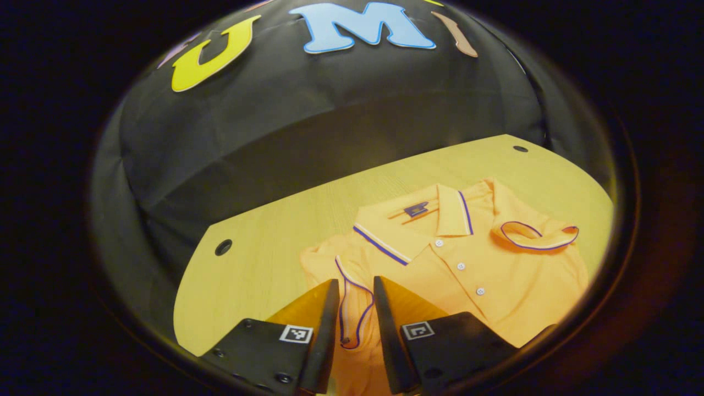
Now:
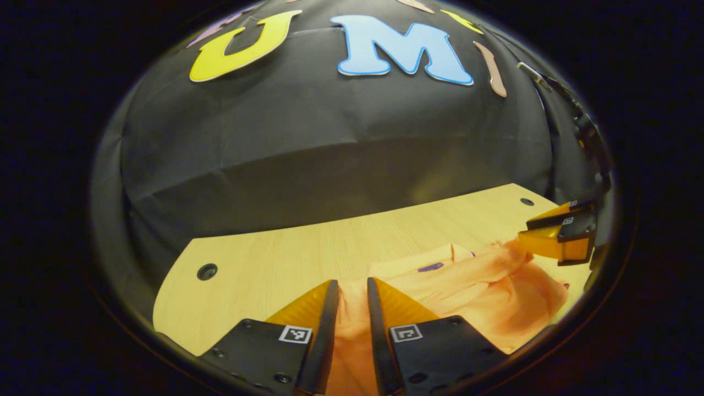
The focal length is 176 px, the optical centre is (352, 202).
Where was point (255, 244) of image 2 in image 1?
[263, 216]
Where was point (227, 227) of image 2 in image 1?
[237, 208]
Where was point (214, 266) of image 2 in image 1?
[229, 241]
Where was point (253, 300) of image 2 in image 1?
[262, 261]
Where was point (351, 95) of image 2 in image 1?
[322, 71]
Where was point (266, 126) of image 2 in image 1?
[254, 112]
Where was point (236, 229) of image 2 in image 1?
[245, 208]
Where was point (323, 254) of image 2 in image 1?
[322, 211]
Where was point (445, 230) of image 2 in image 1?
[435, 176]
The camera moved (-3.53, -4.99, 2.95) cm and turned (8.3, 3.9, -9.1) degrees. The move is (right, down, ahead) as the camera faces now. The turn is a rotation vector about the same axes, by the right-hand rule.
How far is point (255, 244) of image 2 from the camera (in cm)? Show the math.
Same point in image 1: (263, 216)
Lens distortion: too large to triangulate
Estimated depth ≈ 33.6 cm
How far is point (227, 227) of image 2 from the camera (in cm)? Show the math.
Same point in image 1: (237, 208)
Lens distortion: too large to triangulate
Estimated depth ≈ 37.3 cm
